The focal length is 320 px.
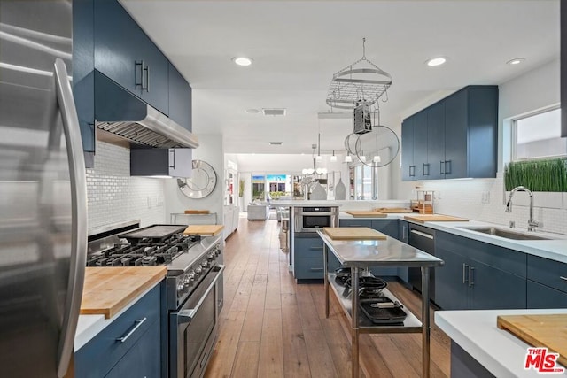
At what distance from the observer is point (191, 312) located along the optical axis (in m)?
1.69

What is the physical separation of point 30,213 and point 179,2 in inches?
62.5

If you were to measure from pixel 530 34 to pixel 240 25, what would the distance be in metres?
1.97

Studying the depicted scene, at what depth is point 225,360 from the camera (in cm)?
238

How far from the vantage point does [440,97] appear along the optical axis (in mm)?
3828

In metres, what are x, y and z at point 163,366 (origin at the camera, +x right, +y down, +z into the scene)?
(-0.60, 0.89, 1.59)

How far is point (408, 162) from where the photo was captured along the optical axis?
468 centimetres

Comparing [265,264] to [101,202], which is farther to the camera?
[265,264]

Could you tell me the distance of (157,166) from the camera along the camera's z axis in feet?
9.18

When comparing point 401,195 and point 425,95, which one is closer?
point 425,95

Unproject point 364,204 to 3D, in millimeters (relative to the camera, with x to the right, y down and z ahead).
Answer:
(1259, 248, 4922)

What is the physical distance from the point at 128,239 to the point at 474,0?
261 centimetres

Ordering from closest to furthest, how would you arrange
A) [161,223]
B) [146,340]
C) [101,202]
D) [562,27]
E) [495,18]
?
[562,27]
[146,340]
[495,18]
[101,202]
[161,223]

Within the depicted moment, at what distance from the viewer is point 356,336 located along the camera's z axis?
1.97 m

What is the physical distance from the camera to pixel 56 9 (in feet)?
2.39

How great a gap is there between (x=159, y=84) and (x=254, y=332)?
7.32 ft

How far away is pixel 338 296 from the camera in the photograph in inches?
97.1

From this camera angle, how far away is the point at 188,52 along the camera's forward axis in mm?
2441

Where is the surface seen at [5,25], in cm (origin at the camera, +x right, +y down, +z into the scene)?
(-51, -30, 58)

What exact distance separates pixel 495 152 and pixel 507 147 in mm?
109

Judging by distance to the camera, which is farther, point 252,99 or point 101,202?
point 252,99

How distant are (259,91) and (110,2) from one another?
2.13 m

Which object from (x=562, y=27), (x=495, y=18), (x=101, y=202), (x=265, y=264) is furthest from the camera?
(x=265, y=264)
